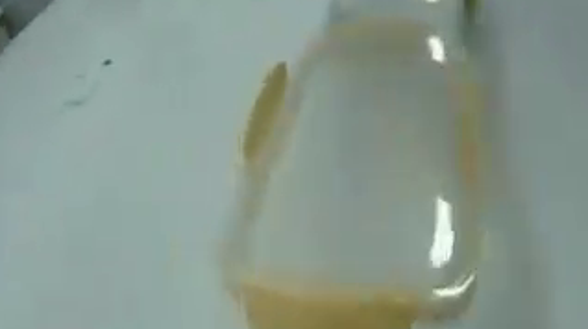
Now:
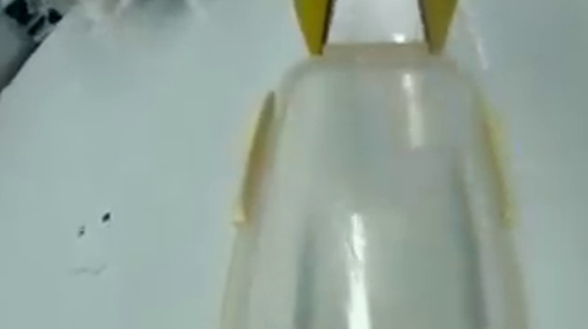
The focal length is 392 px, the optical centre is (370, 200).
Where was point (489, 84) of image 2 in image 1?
out of view
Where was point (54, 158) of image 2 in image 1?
[78, 41]
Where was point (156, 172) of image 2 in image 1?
[163, 32]
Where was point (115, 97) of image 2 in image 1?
out of view
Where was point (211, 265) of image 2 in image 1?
[187, 81]
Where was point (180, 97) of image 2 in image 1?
out of view
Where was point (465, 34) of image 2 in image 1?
out of view
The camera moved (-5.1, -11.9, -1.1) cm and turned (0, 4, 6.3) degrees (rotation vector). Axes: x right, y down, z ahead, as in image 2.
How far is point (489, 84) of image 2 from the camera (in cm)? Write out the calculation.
Match in image 1: out of view, so can't triangulate
Depth by eye: about 32.7 cm
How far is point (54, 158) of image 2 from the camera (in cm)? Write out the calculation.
Match in image 1: (78, 41)
Lens distortion: too large to triangulate
Depth by eye: about 37.9 cm
